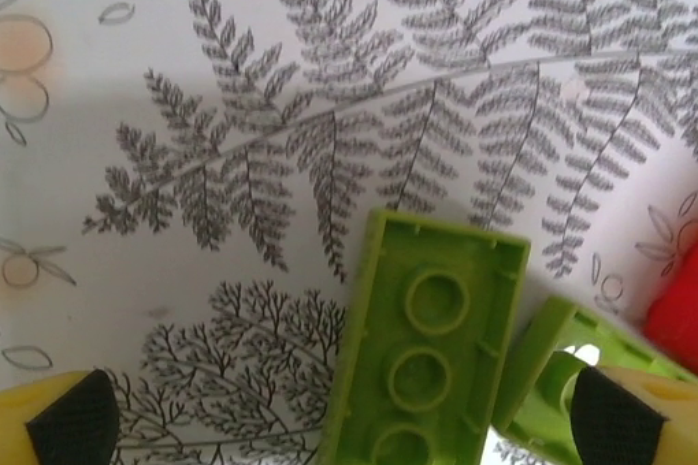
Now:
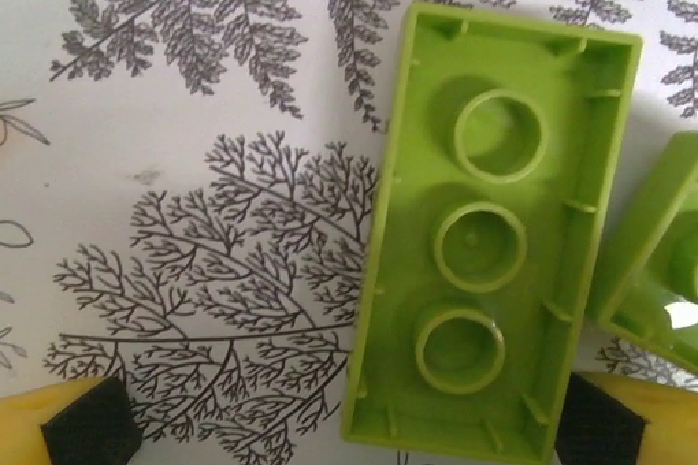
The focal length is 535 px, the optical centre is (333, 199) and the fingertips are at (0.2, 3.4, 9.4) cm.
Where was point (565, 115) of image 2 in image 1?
[479, 282]
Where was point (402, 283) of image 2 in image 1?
[364, 406]
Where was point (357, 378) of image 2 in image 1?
out of view
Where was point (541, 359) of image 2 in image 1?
[458, 460]
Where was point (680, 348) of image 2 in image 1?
[552, 449]
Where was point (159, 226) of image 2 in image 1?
[165, 352]
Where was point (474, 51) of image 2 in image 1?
[422, 243]
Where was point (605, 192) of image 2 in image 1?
[505, 342]
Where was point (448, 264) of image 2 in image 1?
[396, 392]
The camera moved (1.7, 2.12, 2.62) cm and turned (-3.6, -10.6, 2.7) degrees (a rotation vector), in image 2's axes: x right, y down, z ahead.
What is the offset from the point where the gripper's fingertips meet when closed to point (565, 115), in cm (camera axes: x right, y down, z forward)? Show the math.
Same point in image 1: (479, 282)
Lens distortion: small
Corrected for the turn = (479, 282) rotated by (3.6, 10.6, -2.7) degrees = (594, 243)
Parallax in y = 243 - 115 = 128 px
Pixels from centre = 243 - 199 = 44 px
Depth = (focal length * move down - pixels from centre * move ahead) / parallax = (535 * 2.12 - 44 * 2.62) / 128 = (1134.2 - 115.28) / 128 = 1018.92 / 128 = 8.0 cm
Right of the camera = (x - centre x) * depth / focal length = (565 - 333) * 8.0 / 535 = 3.5 cm
Down from the camera = (y - centre y) * depth / focal length = (115 - 199) * 8.0 / 535 = -1.3 cm
From the fingertips = (right, down, depth) - fingertips = (3.5, -1.3, 8.0) - (0.2, 3.4, 9.4) = (3.3, -4.7, -1.4) cm
Between the fingers? no
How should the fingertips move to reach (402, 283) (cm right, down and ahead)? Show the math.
Same point in image 1: (364, 406)
Lens distortion: small
Corrected for the turn = (364, 406) rotated by (3.6, 10.6, -2.7) degrees = (473, 370)
Parallax in y = 370 - 283 = 87 px
Pixels from centre = 370 - 199 = 171 px
Depth = (focal length * move down - pixels from centre * move ahead) / parallax = (535 * 2.12 - 171 * 2.62) / 87 = (1134.2 - 448.02) / 87 = 686.18 / 87 = 7.9 cm
Right of the camera = (x - centre x) * depth / focal length = (402 - 333) * 7.9 / 535 = 1.0 cm
Down from the camera = (y - centre y) * depth / focal length = (283 - 199) * 7.9 / 535 = 1.2 cm
From the fingertips = (right, down, depth) - fingertips = (1.0, 1.2, 7.9) - (0.2, 3.4, 9.4) = (0.8, -2.2, -1.5) cm
Between the fingers? no
